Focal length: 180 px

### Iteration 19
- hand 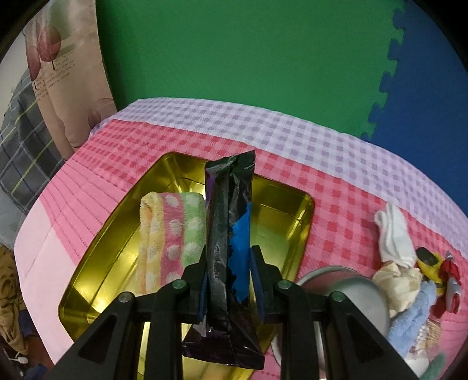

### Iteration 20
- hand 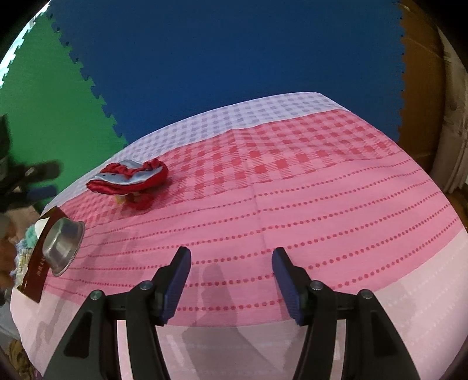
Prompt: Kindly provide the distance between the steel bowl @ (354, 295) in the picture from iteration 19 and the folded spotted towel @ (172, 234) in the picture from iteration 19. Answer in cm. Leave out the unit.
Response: 17.0

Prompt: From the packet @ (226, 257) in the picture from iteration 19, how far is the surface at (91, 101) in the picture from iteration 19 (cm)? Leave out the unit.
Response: 64.1

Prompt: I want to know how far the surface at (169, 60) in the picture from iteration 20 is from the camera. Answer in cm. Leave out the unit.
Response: 31.6

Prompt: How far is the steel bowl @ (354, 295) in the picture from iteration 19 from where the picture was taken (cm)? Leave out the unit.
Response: 10.7

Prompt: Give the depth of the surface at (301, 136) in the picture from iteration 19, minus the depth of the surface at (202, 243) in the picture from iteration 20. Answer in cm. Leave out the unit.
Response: 13.3

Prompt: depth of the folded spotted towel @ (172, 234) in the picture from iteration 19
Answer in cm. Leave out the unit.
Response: 15.9

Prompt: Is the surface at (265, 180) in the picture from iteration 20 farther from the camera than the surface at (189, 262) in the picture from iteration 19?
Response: Yep

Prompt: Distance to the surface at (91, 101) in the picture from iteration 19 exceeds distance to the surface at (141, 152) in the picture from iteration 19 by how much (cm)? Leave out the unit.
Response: 9.9

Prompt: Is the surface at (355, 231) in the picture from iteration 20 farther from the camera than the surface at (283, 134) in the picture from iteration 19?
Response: Nope

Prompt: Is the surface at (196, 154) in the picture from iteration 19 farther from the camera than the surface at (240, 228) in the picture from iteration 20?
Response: Yep

